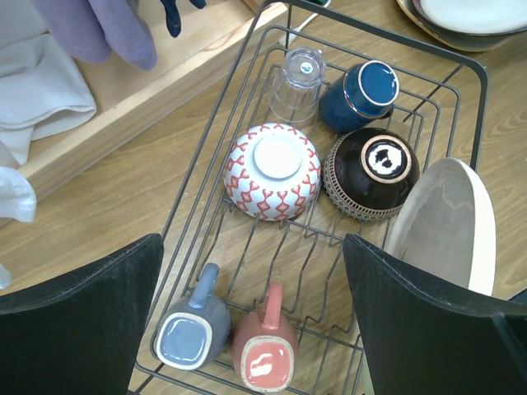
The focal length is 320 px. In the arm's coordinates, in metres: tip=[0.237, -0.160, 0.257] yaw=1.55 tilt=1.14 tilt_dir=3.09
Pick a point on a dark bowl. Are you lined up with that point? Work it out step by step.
Dark bowl: pixel (370, 166)
Where the gripper would land if lowered straight down: (246, 271)
Gap right in the image ≈ 0.126 m
Gap up in the image ≈ 0.101 m
Image right, in the arm's axes = (cos(yaw), sin(yaw)) = (cos(1.55), sin(1.55)) = (0.021, 1.000)
Image up, in the arm's axes = (-sin(yaw), cos(yaw)) = (-1.000, 0.021)
Move = gap right * image right + gap up * image up = 0.126 * (0.021, 1.000) + 0.101 * (-1.000, 0.021) = (-0.098, 0.128) m
Target = tip + move = (0.237, -0.160) + (-0.098, 0.128) = (0.139, -0.032) m
Length of the move = sqrt((-0.098)^2 + 0.128^2) = 0.161 m
Lined up (within 0.02 m)? 0.161 >= 0.02, so no
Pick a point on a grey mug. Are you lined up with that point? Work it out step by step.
Grey mug: pixel (194, 327)
Where the gripper would land if lowered straight down: (246, 271)
Gap right in the image ≈ -0.043 m
Gap up in the image ≈ -0.051 m
Image right, in the arm's axes = (cos(yaw), sin(yaw)) = (cos(1.55), sin(1.55)) = (0.021, 1.000)
Image up, in the arm's axes = (-sin(yaw), cos(yaw)) = (-1.000, 0.021)
Move = gap right * image right + gap up * image up = -0.043 * (0.021, 1.000) + (-0.051) * (-1.000, 0.021) = (0.050, -0.044) m
Target = tip + move = (0.237, -0.160) + (0.050, -0.044) = (0.287, -0.204) m
Length of the move = sqrt(0.050^2 + (-0.044)^2) = 0.067 m
Lined up (within 0.02 m)? 0.067 >= 0.02, so no
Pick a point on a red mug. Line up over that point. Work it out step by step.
Red mug: pixel (264, 349)
Where the gripper would land if lowered straight down: (246, 271)
Gap right in the image ≈ 0.014 m
Gap up in the image ≈ -0.068 m
Image right, in the arm's axes = (cos(yaw), sin(yaw)) = (cos(1.55), sin(1.55)) = (0.021, 1.000)
Image up, in the arm's axes = (-sin(yaw), cos(yaw)) = (-1.000, 0.021)
Move = gap right * image right + gap up * image up = 0.014 * (0.021, 1.000) + (-0.068) * (-1.000, 0.021) = (0.068, 0.013) m
Target = tip + move = (0.237, -0.160) + (0.068, 0.013) = (0.305, -0.147) m
Length of the move = sqrt(0.068^2 + 0.013^2) = 0.069 m
Already lined up (within 0.02 m)? 0.069 >= 0.02, so no
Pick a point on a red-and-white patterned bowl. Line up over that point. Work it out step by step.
Red-and-white patterned bowl: pixel (272, 172)
Where the gripper would land if lowered straight down: (246, 271)
Gap right in the image ≈ 0.024 m
Gap up in the image ≈ 0.094 m
Image right, in the arm's axes = (cos(yaw), sin(yaw)) = (cos(1.55), sin(1.55)) = (0.021, 1.000)
Image up, in the arm's axes = (-sin(yaw), cos(yaw)) = (-1.000, 0.021)
Move = gap right * image right + gap up * image up = 0.024 * (0.021, 1.000) + 0.094 * (-1.000, 0.021) = (-0.093, 0.026) m
Target = tip + move = (0.237, -0.160) + (-0.093, 0.026) = (0.144, -0.134) m
Length of the move = sqrt((-0.093)^2 + 0.026^2) = 0.097 m
Already lined up (within 0.02 m)? 0.097 >= 0.02, so no
